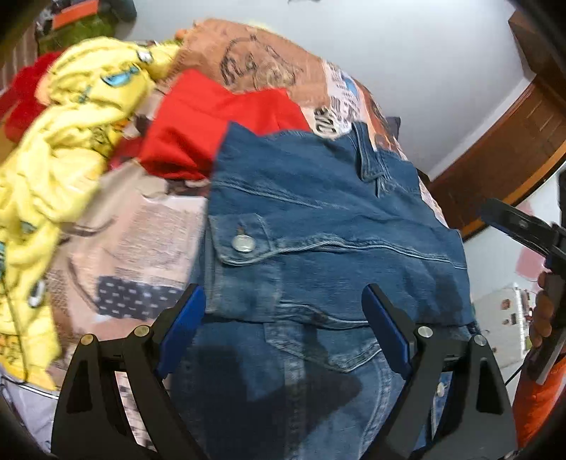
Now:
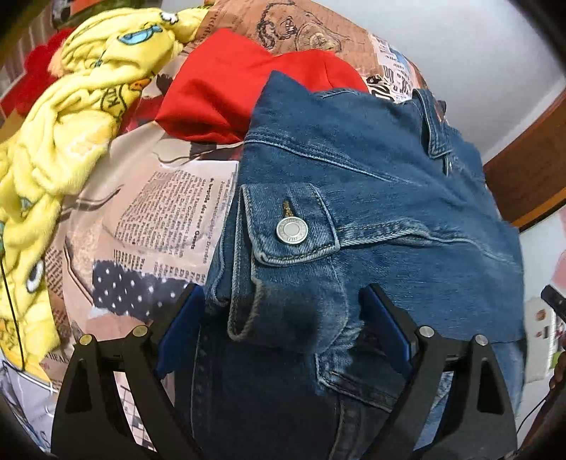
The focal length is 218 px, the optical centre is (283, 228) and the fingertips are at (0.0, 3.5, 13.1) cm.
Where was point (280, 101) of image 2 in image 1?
[236, 148]
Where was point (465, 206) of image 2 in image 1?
[390, 220]
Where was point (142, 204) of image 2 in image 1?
[134, 231]
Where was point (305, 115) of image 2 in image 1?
[255, 159]
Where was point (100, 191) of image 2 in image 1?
[96, 220]
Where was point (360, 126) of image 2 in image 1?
[301, 163]
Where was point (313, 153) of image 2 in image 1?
[259, 190]
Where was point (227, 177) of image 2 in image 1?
[197, 209]
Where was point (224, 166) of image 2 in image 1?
[194, 201]
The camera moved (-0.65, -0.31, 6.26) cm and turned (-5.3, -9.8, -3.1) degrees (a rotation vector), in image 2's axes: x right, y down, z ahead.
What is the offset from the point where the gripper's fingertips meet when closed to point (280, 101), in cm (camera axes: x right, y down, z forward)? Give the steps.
Same point in image 1: (236, 148)
Lens distortion: too large to triangulate
Estimated depth ~ 16.8 cm
Right of the camera ~ -0.3 cm
Down from the camera ~ -11.1 cm
From the fingertips = (right, down, depth) - fingertips = (-0.3, -11.1, 16.8) - (0.0, 3.5, 13.1) = (-0.3, -14.6, 3.7) cm
Between the fingers? no
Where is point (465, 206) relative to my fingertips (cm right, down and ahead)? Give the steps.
Same point in image 1: (390, 220)
Lens distortion: too large to triangulate
Estimated depth ~ 18.8 cm
Right of the camera ~ 21.3 cm
Down from the camera ~ -2.5 cm
From the fingertips = (right, down, depth) - fingertips = (21.3, -2.5, 18.8) - (0.0, 3.5, 13.1) = (21.3, -6.0, 5.7) cm
Between the fingers? no
